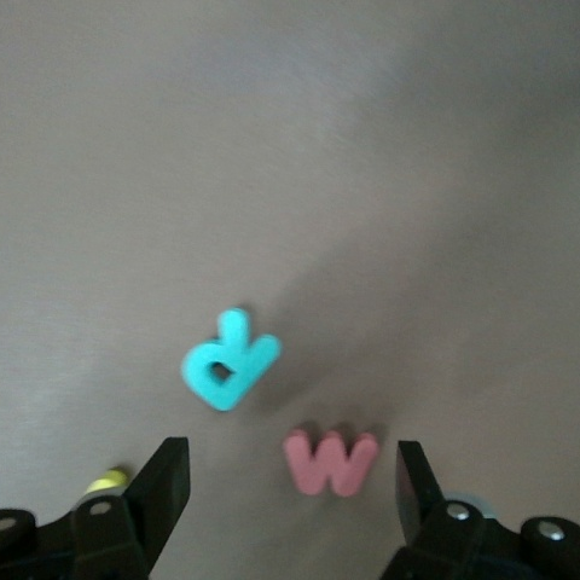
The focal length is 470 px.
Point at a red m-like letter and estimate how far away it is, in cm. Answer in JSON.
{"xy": [331, 460], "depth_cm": 18.4}
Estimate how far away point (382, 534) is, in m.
0.20
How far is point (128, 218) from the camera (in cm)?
17.5
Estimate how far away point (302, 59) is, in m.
0.17
